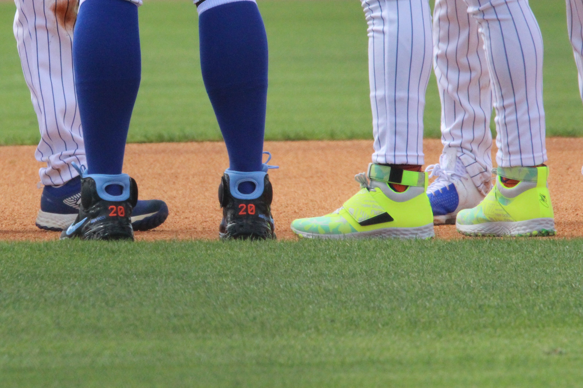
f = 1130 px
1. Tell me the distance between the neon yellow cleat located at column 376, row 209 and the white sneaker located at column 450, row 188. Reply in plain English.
About 0.4m, straight-line.
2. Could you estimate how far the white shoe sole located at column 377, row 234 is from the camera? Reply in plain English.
It's roughly 2.4m from the lens.
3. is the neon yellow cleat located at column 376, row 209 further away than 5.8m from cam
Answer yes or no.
No
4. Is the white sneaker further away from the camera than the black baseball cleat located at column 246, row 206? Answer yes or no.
Yes
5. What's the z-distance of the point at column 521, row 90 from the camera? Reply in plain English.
2.4m from the camera.
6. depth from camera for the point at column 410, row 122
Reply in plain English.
Roughly 2.4m.
